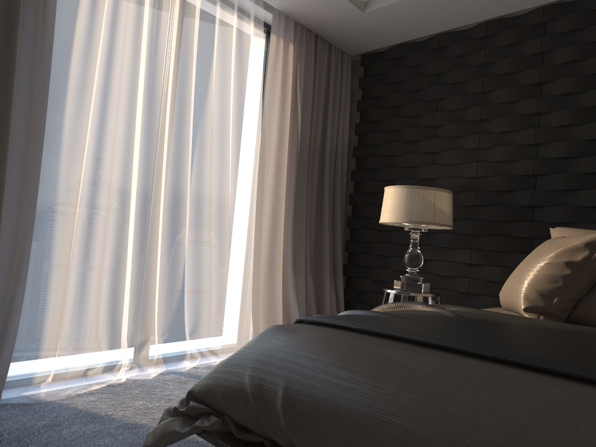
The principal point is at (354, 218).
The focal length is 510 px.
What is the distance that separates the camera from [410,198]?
304 centimetres

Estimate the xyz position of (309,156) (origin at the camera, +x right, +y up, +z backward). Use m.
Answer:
(-0.35, 0.49, -4.01)

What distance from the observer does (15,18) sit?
223cm

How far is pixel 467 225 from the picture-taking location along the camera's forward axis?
3521 millimetres

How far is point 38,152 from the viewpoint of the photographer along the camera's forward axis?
7.77ft

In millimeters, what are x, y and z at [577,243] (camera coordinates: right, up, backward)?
(867, -98, -1987)

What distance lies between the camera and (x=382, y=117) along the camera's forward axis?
4168 mm

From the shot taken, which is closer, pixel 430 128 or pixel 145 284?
pixel 145 284

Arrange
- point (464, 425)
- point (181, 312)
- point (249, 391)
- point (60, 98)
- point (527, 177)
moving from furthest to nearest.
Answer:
point (527, 177) → point (181, 312) → point (60, 98) → point (249, 391) → point (464, 425)

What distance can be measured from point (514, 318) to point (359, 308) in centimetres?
238

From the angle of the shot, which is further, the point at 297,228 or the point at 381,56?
the point at 381,56

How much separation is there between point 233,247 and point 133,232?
29.6 inches

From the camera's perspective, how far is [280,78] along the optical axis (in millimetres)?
3786

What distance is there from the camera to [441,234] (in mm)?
3659

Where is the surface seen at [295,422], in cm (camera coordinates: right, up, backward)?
(-15, -52, -131)

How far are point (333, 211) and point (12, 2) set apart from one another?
8.51ft

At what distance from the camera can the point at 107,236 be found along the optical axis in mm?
2741

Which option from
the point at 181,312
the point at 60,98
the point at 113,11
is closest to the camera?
the point at 60,98

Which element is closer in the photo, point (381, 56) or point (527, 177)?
point (527, 177)

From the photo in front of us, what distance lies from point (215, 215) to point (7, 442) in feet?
5.61

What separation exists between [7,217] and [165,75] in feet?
3.78

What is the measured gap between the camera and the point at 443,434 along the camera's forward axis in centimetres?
105

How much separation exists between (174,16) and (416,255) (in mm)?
2012
